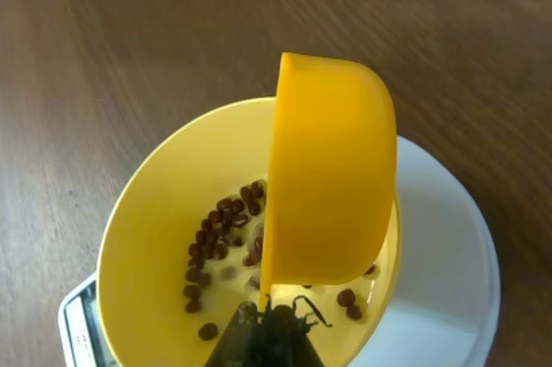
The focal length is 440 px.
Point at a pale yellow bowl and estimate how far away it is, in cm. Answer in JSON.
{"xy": [209, 160], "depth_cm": 20.3}
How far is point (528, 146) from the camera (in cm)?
22.0
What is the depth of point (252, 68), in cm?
31.6
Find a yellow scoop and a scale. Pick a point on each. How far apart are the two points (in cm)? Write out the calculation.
Yellow scoop: pixel (331, 172), depth ≈ 9.5 cm
Scale: pixel (426, 347), depth ≈ 16.1 cm
Difference in the image plane ≈ 8.0 cm
Depth difference = 16.1 - 9.5 = 6.6 cm
Total distance = √(difference in the image plane² + depth difference²) = √(8.0² + 6.6²) = 10.4 cm
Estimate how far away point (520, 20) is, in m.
0.256
